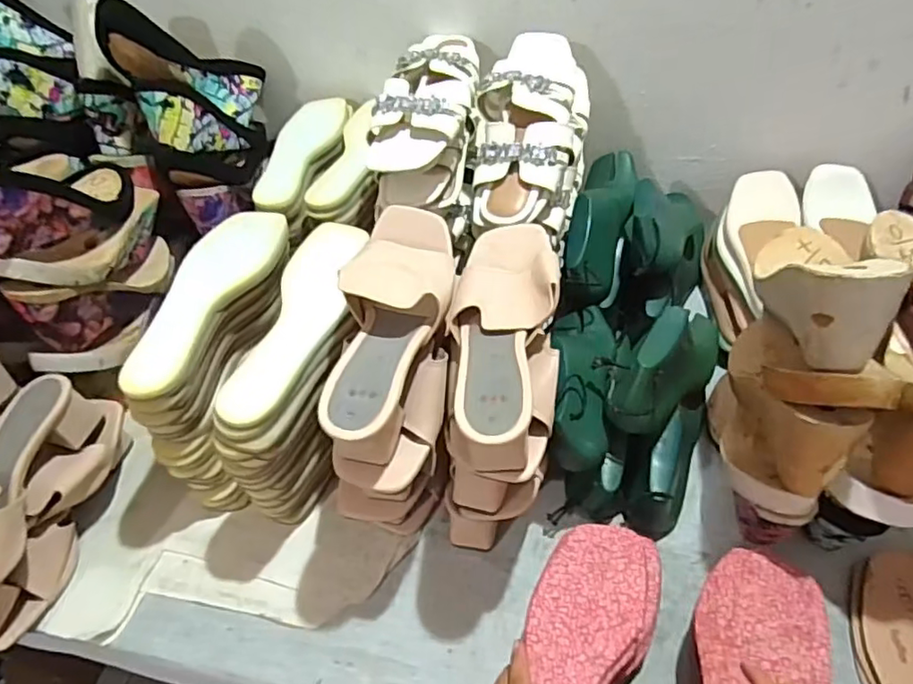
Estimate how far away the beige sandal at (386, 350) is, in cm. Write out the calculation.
Opposite edges: (418, 209), (373, 494)
Actual size ≈ 24.1 cm
Size in pixels = sqrt((418 - 373)^2 + (494 - 209)^2) = 289 px
Focal length ≈ 600 px
Depth = focal length * actual size / size in pixels = 600 * 24.1 / 289 = 50.0 cm
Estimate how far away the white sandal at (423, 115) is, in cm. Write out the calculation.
Opposite edges: (436, 35), (411, 207)
Actual size ≈ 20.0 cm
Size in pixels = sqrt((436 - 411)^2 + (207 - 35)^2) = 174 px
Depth = focal length * actual size / size in pixels = 600 * 20.0 / 174 = 69.0 cm
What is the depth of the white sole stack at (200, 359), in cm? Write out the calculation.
Opposite edges: (257, 212), (208, 507)
Actual size ≈ 32.4 cm
Size in pixels = sqrt((257 - 208)^2 + (507 - 212)^2) = 299 px
Depth = focal length * actual size / size in pixels = 600 * 32.4 / 299 = 65.0 cm
